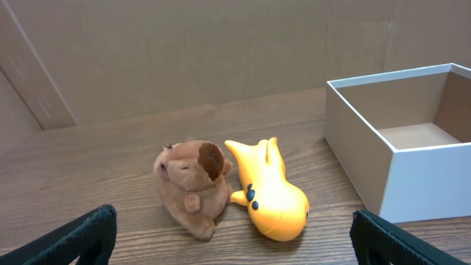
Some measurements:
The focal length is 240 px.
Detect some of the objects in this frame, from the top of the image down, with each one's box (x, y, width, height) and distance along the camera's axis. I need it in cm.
- white open box: [325, 63, 146, 159]; 37.5 cm
- yellow dolphin toy: [224, 138, 86, 103]; 23.2 cm
- brown capybara plush toy: [153, 140, 80, 100]; 24.7 cm

